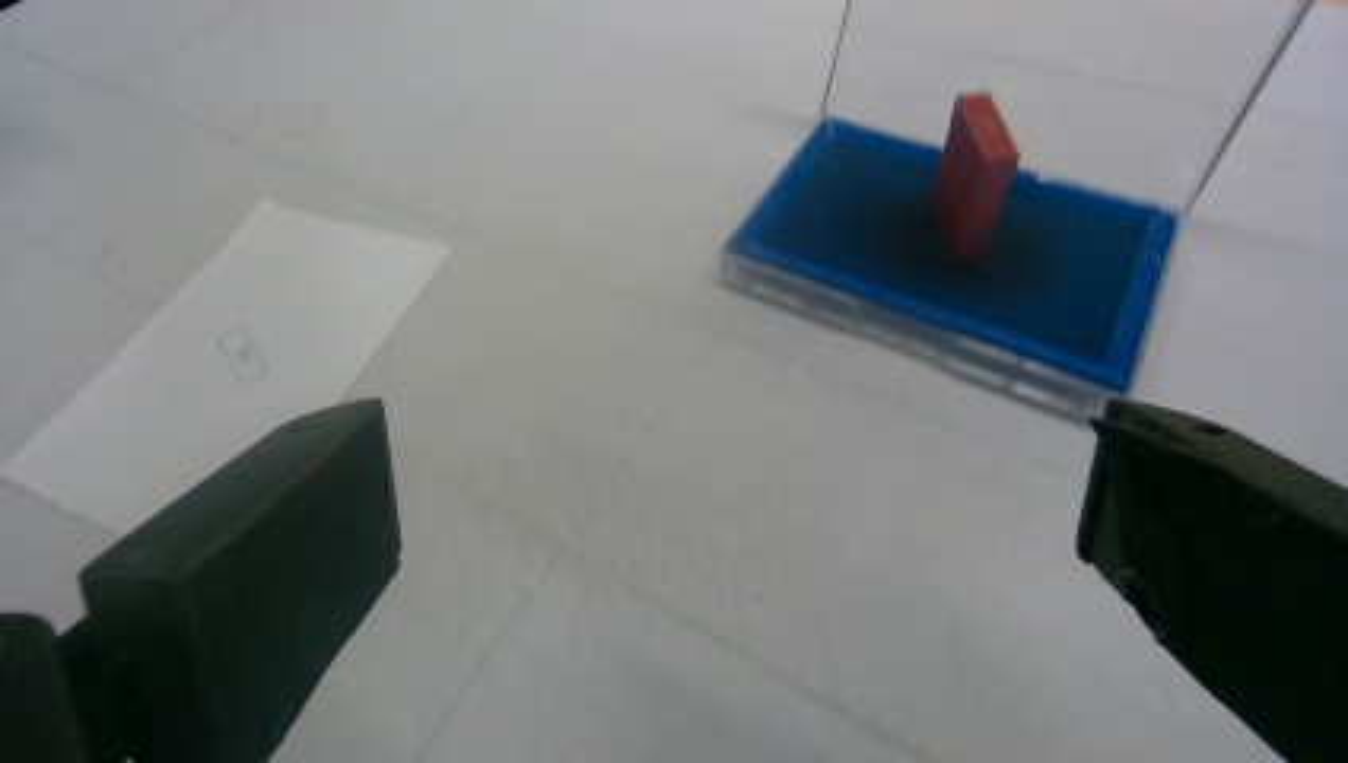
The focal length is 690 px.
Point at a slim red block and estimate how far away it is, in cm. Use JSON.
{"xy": [980, 157], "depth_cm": 21.1}
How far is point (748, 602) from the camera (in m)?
0.192
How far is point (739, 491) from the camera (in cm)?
21.1
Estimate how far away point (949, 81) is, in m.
0.318
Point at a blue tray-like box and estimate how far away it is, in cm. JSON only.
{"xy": [1047, 303], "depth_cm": 22.2}
